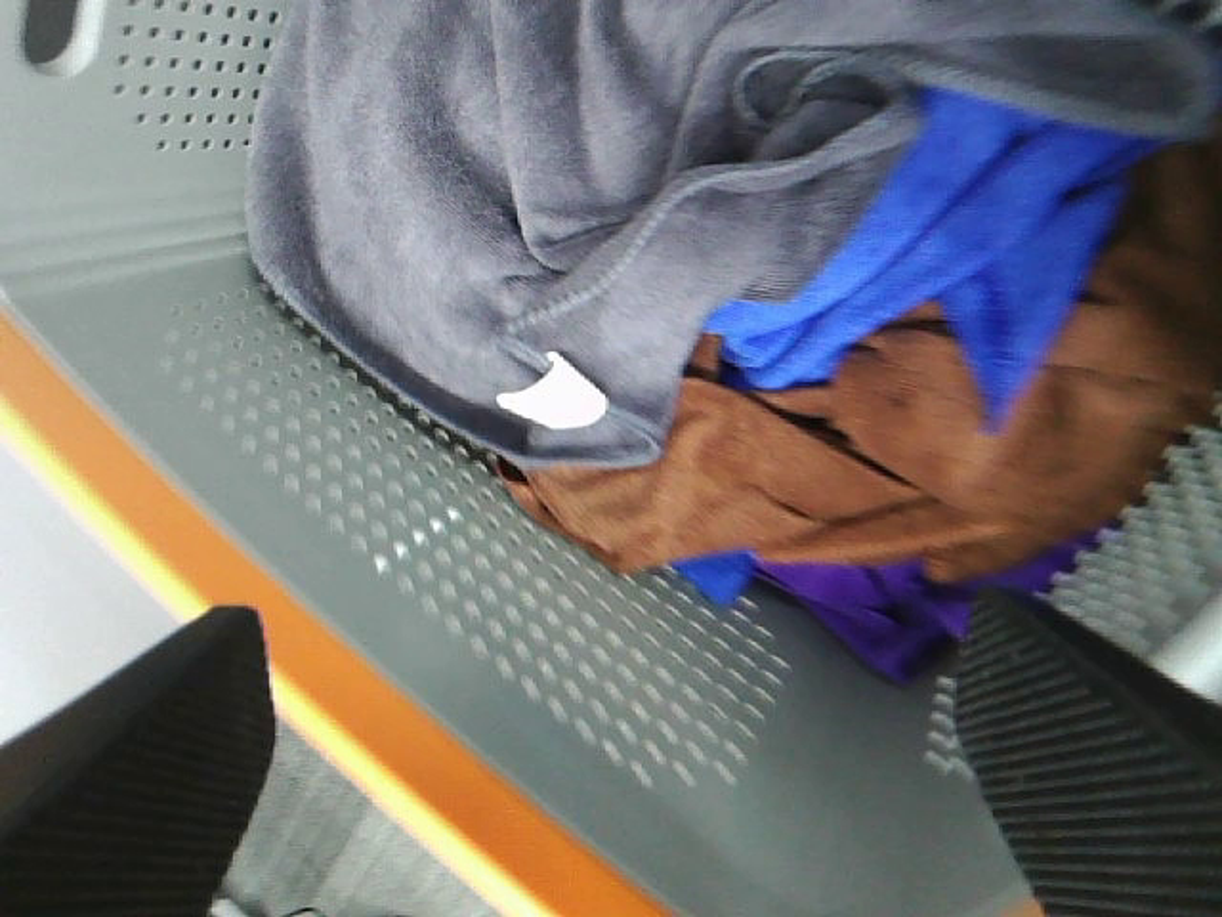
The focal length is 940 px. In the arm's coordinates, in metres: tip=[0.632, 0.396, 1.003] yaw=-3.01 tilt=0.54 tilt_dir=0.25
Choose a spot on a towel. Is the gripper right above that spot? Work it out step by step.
Towel: at (514, 190)
Where the gripper would land: (956, 276)
Error right in the picture ≈ -0.139 m
Error up in the picture ≈ 0.017 m
Picture right, in the arm's axes = (cos(yaw), sin(yaw)) = (cos(-3.01), sin(-3.01)) = (-0.991, -0.131)
Picture up, in the arm's axes = (-sin(yaw), cos(yaw)) = (0.131, -0.991)
Move = error right × picture right + error up × picture up = -0.139 × (-0.991, -0.131) + 0.017 × (0.131, -0.991) = (0.140, 0.001) m
Goal = tip + move = (0.632, 0.396) + (0.140, 0.001) = (0.772, 0.397) m
Length of the move = √(0.140² + 0.001²) = 0.140 m
Lined up (within 0.02 m)? 0.140 ≥ 0.02, so no
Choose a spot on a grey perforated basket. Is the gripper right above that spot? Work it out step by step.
Grey perforated basket: at (480, 610)
Where the gripper would land: (956, 276)
Error right in the picture ≈ -0.110 m
Error up in the picture ≈ -0.104 m
Picture right, in the arm's axes = (cos(yaw), sin(yaw)) = (cos(-3.01), sin(-3.01)) = (-0.991, -0.131)
Picture up, in the arm's axes = (-sin(yaw), cos(yaw)) = (0.131, -0.991)
Move = error right × picture right + error up × picture up = -0.110 × (-0.991, -0.131) + (-0.104) × (0.131, -0.991) = (0.095, 0.117) m
Goal = tip + move = (0.632, 0.396) + (0.095, 0.117) = (0.727, 0.513) m
Length of the move = √(0.095² + 0.117²) = 0.151 m
Lined up (within 0.02 m)? 0.151 ≥ 0.02, so no
